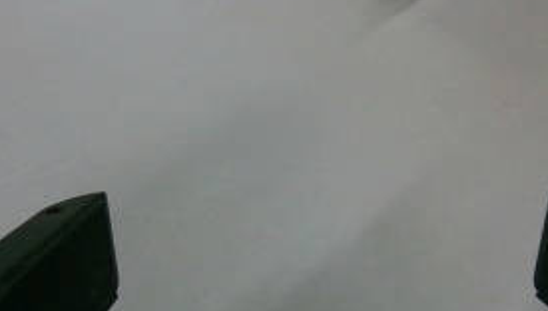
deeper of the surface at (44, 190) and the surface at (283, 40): the surface at (283, 40)
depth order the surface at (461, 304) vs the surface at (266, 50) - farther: the surface at (266, 50)
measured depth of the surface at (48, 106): 0.187m
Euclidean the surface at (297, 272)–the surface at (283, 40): 0.112m
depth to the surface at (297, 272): 0.143m
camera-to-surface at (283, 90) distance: 0.188m
